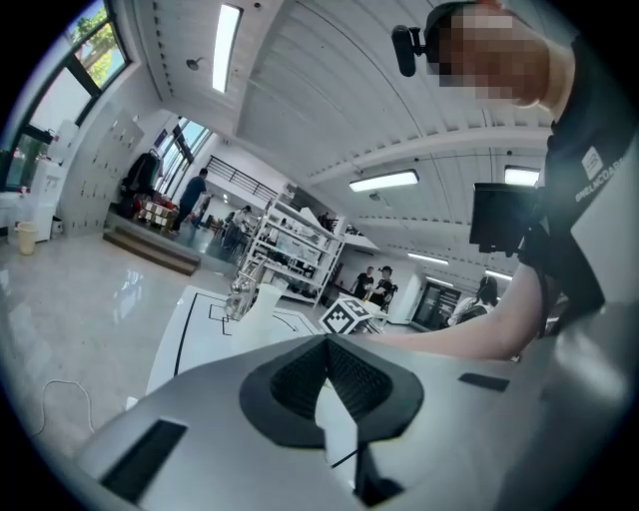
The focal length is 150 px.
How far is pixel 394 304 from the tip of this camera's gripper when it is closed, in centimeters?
505.9

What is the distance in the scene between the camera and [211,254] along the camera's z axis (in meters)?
2.792

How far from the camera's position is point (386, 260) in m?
4.865

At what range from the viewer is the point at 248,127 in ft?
7.263

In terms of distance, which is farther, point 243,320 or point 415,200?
point 415,200

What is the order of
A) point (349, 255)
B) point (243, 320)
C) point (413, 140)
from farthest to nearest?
point (349, 255)
point (413, 140)
point (243, 320)

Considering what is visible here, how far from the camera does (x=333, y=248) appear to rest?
155.23 inches

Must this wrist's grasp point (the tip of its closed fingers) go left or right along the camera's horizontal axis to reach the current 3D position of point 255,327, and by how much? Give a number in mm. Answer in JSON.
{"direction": "left", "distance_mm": 179}

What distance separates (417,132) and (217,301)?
2.325 m

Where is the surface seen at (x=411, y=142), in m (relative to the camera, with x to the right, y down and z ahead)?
(1.068, -1.378, 1.371)

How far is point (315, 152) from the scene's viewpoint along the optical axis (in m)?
2.437

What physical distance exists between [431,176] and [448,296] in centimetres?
428.1

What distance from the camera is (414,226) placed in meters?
3.054

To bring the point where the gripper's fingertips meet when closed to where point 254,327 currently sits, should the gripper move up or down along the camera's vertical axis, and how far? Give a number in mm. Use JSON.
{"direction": "down", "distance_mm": 127}

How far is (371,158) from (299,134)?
128.6 cm

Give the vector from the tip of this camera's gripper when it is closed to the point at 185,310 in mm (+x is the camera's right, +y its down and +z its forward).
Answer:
(-452, 119, 266)

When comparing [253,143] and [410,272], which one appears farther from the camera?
[410,272]

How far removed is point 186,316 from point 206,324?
0.069 m

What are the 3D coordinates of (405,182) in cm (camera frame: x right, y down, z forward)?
(108.3, -98.2, 168.1)

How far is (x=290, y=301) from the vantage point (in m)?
3.240

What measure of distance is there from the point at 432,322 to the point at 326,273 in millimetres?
4023

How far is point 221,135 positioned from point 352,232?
4633mm

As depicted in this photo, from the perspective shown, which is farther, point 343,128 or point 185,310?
point 343,128

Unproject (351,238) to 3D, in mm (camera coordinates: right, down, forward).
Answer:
(1049, -697, 5169)

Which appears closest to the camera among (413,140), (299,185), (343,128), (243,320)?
(243,320)

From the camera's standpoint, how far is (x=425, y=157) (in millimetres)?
1502

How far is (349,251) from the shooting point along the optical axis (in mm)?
5796
